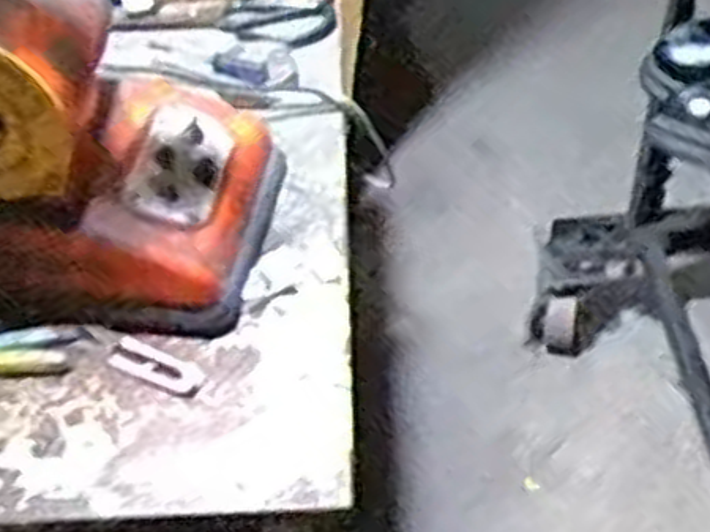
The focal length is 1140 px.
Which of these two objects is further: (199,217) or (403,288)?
(403,288)

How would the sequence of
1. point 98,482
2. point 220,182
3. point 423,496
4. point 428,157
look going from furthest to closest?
point 428,157
point 423,496
point 220,182
point 98,482

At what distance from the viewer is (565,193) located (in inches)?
54.73

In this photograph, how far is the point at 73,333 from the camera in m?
0.81

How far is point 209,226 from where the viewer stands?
2.632ft

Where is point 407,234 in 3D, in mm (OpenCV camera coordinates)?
(61, -37, 1326)

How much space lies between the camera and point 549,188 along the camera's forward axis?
1.39 meters

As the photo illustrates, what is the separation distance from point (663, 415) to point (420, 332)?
270mm

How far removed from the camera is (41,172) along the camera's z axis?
0.76m

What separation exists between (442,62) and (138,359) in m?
0.84

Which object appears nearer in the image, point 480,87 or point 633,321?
point 633,321

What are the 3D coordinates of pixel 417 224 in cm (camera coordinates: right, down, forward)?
(7.3, -4.8, 133.5)

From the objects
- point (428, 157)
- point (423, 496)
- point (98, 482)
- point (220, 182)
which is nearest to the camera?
point (98, 482)

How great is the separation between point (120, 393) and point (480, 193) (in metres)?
0.69

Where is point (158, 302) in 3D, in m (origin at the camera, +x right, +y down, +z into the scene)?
(-0.139, 0.025, 0.810)

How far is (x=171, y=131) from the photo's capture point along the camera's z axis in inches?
32.78

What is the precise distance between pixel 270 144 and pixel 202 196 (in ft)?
0.35

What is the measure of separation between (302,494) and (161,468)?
95 millimetres

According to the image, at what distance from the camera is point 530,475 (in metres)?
1.17

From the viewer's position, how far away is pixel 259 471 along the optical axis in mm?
731

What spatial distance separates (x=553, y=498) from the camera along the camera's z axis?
45.43 inches

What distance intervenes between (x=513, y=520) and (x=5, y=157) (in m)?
0.64

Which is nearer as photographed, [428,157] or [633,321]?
[633,321]
